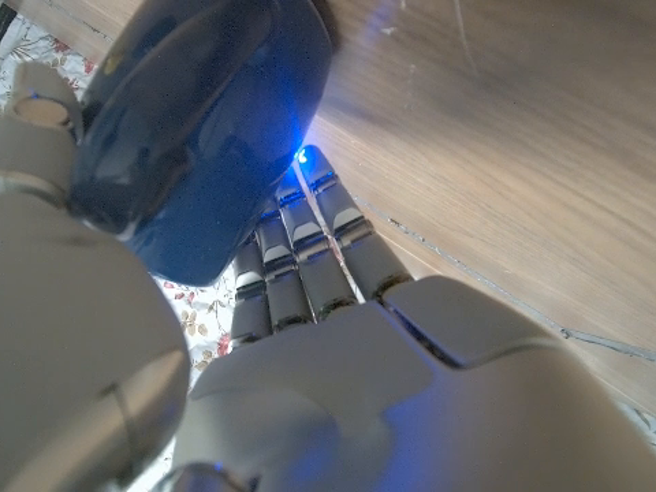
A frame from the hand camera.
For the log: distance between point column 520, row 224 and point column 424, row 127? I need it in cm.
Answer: about 8.0 centimeters
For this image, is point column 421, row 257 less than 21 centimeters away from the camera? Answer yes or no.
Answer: no
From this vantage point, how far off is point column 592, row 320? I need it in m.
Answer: about 0.260 meters
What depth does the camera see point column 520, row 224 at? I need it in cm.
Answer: about 18.7 centimeters
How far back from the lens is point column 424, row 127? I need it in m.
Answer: about 0.153 meters
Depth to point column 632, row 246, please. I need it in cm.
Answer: about 15.0 centimeters
